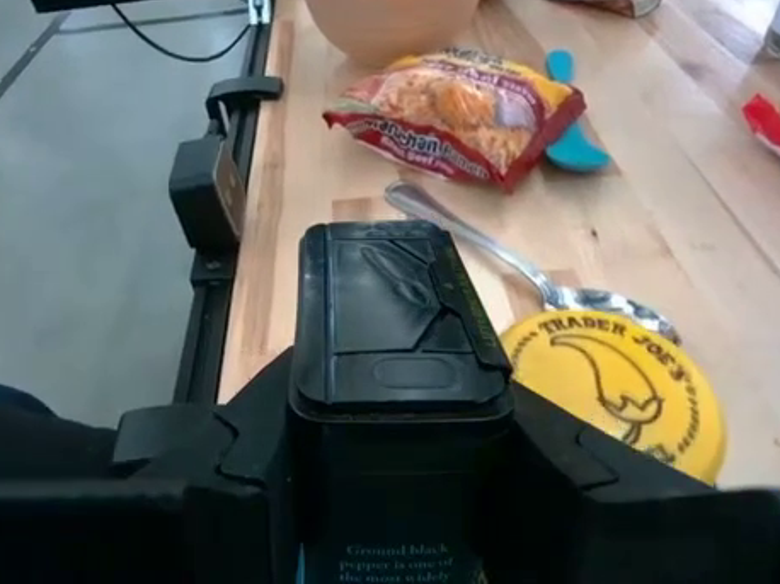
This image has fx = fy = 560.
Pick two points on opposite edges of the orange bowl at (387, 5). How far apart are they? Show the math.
Real size: about 12.0 cm
Edge pixels: (314, 21), (470, 21)
Apparent size = 470 - 314 = 156 px
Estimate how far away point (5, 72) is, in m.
2.642
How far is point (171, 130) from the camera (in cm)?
210.4
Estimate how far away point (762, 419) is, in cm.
21.9
